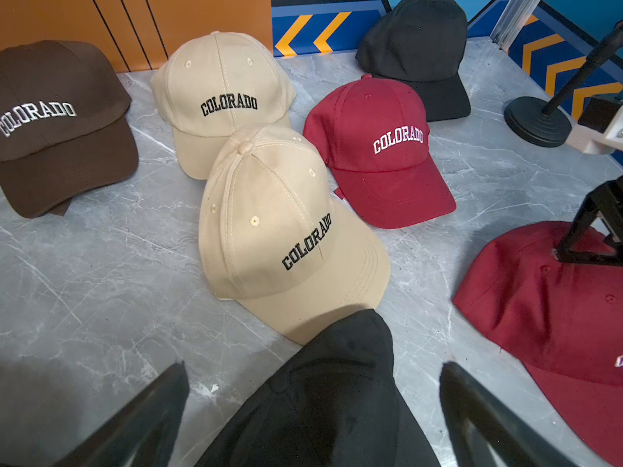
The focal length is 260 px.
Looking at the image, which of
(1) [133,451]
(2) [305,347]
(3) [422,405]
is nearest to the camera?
(1) [133,451]

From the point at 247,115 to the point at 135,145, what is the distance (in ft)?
0.561

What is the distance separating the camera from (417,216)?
1.106ft

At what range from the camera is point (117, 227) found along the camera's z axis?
333 mm

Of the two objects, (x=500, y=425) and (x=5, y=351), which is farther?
(x=5, y=351)

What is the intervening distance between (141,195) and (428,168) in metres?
0.401

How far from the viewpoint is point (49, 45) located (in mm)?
333

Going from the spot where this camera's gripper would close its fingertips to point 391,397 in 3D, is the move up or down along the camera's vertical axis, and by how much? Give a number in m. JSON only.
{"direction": "down", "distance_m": 0.077}

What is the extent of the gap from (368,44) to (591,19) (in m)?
0.462

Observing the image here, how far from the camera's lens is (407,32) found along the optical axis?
43.6 cm

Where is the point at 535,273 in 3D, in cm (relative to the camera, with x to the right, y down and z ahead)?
(23.5, 3.9, 27.0)

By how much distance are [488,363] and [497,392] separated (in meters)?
0.026

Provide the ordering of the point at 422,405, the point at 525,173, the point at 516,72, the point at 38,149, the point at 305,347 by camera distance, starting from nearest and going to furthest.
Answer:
the point at 305,347 < the point at 422,405 < the point at 38,149 < the point at 525,173 < the point at 516,72

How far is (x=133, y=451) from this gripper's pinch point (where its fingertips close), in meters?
0.055

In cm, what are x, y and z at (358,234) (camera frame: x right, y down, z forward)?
(6.3, 0.0, 34.5)

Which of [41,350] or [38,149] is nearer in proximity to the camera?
[41,350]

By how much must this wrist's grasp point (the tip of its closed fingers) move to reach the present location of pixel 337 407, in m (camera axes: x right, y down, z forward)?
(0.018, 0.074, 0.103)

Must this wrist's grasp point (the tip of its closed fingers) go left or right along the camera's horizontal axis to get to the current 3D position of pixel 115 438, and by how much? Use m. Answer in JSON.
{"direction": "left", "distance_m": 0.047}

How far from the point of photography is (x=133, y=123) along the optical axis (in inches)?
16.22

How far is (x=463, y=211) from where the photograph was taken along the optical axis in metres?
0.385

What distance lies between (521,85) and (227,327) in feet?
2.353

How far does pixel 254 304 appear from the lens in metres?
0.299

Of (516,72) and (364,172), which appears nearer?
(364,172)

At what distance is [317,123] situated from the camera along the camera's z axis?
369 mm

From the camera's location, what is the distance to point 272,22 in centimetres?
50.0

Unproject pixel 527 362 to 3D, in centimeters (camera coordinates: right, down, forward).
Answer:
(24.4, 13.6, 29.3)

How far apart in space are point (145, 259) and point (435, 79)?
1.764 feet
